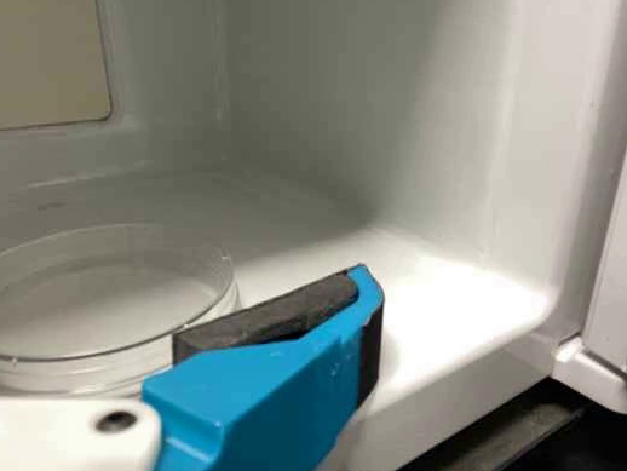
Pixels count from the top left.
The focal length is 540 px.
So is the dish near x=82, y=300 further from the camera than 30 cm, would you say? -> No.
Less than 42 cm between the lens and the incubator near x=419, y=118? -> Yes.
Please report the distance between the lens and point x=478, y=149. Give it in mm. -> 209
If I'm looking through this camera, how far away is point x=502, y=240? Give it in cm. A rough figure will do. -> 21
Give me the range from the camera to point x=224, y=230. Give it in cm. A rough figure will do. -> 28
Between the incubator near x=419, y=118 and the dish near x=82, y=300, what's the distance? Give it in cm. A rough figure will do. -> 15
